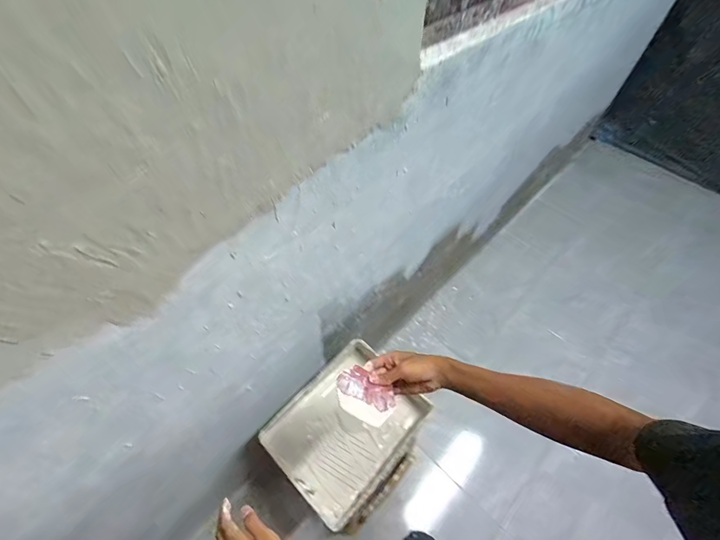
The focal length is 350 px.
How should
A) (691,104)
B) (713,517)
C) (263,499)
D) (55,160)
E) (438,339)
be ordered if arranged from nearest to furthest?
(55,160) → (713,517) → (691,104) → (263,499) → (438,339)

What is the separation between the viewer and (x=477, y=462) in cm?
119.5

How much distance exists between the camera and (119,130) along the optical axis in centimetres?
29.6

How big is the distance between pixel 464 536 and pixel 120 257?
1.33 metres

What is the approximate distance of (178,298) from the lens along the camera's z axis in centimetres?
47.0

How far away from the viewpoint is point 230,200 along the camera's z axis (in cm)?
42.8

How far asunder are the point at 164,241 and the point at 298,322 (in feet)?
1.33

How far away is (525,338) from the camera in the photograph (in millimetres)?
1525

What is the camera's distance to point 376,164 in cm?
59.8

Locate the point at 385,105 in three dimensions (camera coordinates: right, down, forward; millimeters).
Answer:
(39, -247, 531)

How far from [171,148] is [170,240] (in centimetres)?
11.1

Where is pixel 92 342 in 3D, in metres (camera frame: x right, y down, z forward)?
(-0.312, 0.085, 0.413)

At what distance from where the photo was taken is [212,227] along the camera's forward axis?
43.6 centimetres

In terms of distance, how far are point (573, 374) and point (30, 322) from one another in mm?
1753

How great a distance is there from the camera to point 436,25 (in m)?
0.56

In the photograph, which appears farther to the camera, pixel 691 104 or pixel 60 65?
pixel 691 104

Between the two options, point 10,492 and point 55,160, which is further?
point 10,492

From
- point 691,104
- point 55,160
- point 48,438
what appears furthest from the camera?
point 691,104

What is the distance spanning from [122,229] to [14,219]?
0.08 m

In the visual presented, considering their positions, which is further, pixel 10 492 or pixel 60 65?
pixel 10 492

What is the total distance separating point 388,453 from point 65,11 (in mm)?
911

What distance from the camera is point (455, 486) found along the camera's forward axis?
1218 mm

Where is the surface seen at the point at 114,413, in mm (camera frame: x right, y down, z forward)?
(-354, 206, 510)
